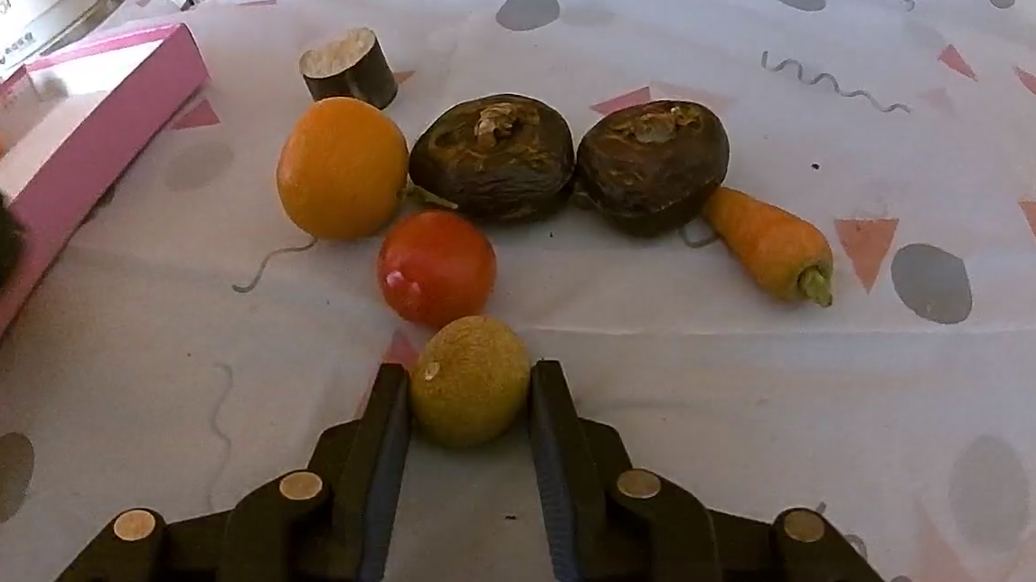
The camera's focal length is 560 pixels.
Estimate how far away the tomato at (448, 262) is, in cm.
13.0
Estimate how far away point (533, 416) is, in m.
0.105
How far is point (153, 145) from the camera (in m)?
0.215
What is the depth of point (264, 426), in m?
0.121
